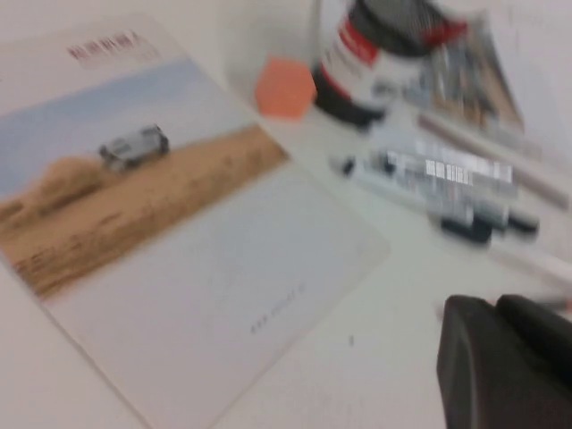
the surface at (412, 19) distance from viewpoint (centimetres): 37
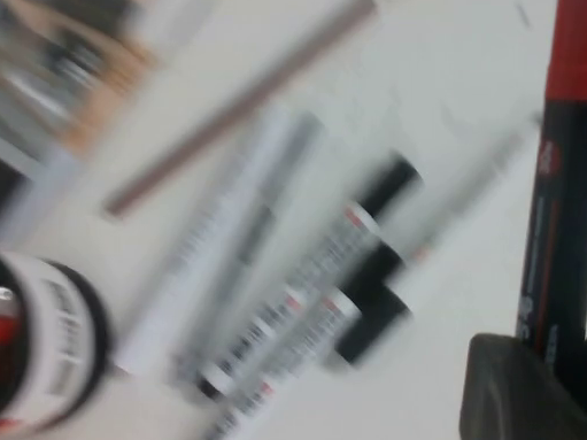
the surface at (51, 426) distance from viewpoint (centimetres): 33
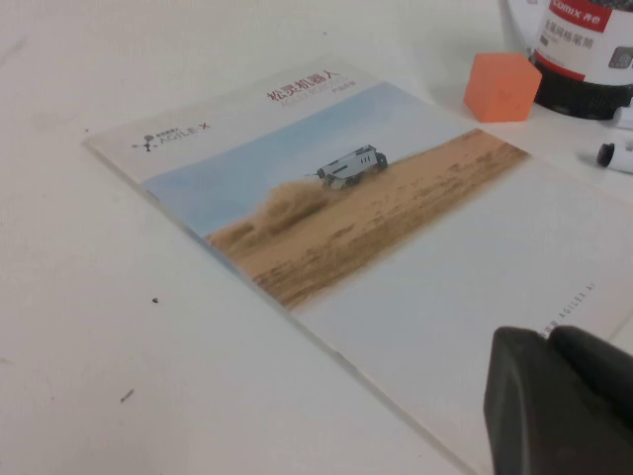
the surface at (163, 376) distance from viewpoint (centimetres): 23
